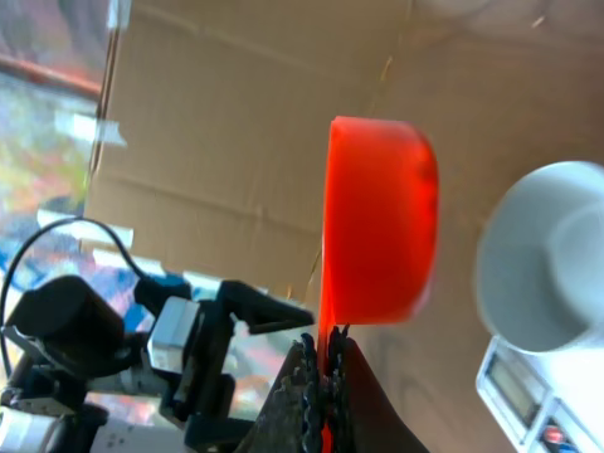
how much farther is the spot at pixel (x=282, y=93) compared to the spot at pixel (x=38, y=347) The spot at pixel (x=282, y=93) sits 25.3 inches further back.
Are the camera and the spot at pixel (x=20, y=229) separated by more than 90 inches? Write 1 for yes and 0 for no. 0
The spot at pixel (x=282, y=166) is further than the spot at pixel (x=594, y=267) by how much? 30.0 inches.
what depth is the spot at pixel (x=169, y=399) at Maybe 12.7 inches.
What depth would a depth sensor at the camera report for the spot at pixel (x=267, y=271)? About 44.1 inches.
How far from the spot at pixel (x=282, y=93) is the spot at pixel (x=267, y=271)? ~18.3 inches
